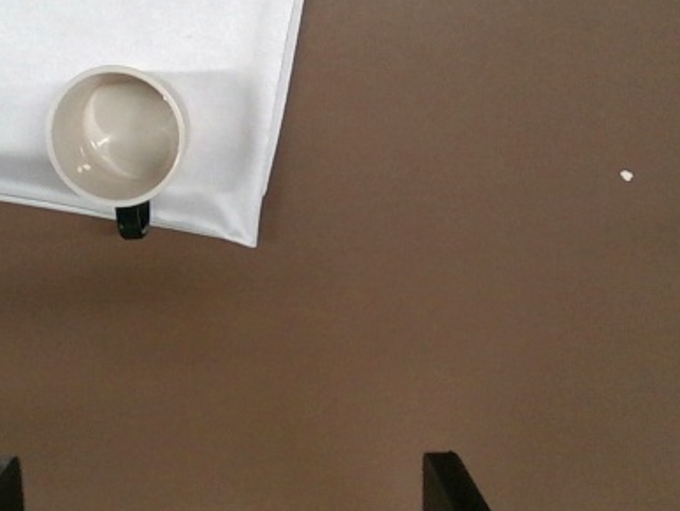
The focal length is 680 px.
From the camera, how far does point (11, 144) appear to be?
1.672 ft

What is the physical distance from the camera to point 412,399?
62.0 cm

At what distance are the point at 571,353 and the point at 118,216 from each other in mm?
407

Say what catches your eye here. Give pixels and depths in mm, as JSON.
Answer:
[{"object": "mug", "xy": [115, 130], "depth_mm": 517}]

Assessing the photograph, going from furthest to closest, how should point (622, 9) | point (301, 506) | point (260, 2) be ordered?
point (301, 506), point (622, 9), point (260, 2)

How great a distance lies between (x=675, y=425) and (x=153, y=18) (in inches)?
22.82

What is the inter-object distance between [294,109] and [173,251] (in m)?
0.154

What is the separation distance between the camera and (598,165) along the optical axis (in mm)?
578

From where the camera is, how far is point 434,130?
554 millimetres

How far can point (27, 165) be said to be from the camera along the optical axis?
1.691 feet

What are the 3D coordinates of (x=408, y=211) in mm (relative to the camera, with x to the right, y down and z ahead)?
(55, -37, 570)

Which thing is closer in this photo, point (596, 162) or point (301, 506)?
point (596, 162)

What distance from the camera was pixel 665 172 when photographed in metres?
0.587

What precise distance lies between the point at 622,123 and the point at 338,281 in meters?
0.265

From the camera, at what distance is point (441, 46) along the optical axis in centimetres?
53.5

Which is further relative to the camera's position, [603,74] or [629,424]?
[629,424]

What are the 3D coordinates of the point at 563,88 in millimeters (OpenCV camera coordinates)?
(177, -134, 556)

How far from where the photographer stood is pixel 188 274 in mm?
563
